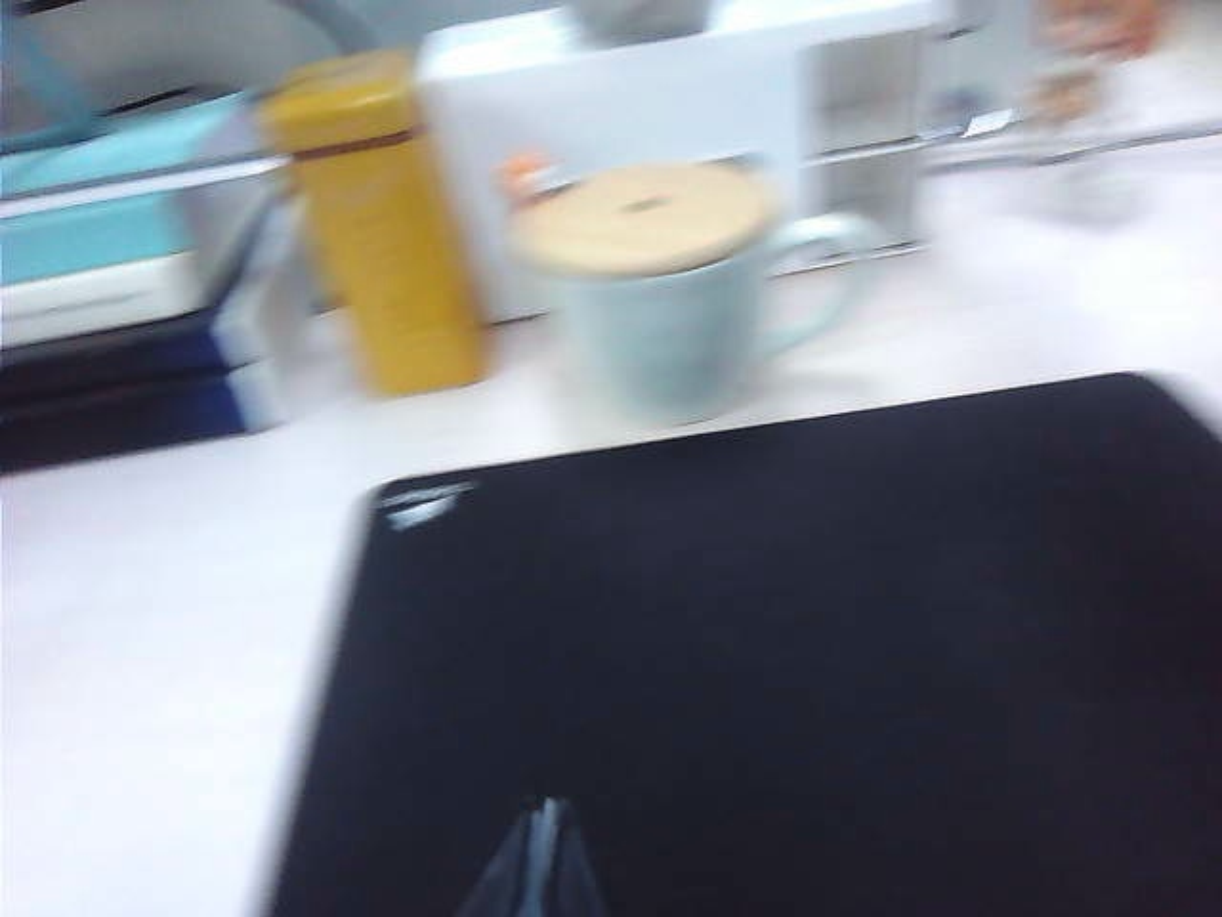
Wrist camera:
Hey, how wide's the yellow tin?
About 5.8 cm.
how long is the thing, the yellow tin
About 14.2 cm.
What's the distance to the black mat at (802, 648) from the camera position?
About 25.0 cm.
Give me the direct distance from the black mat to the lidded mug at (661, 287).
About 13.0 cm.
